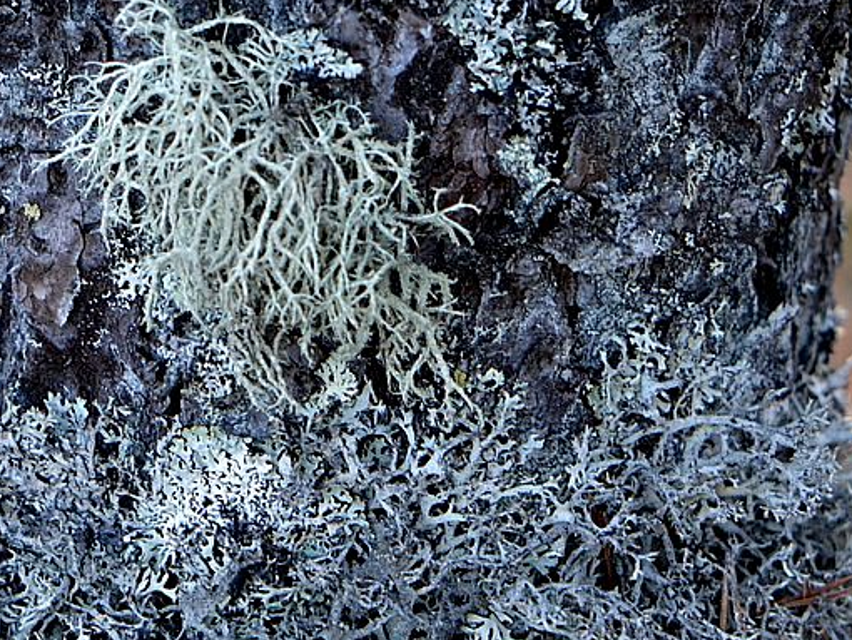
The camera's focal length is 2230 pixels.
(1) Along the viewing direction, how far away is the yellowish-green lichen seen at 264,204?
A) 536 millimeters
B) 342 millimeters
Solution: B)
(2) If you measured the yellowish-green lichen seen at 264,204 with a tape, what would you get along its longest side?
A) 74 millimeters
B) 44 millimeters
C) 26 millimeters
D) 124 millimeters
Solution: A)
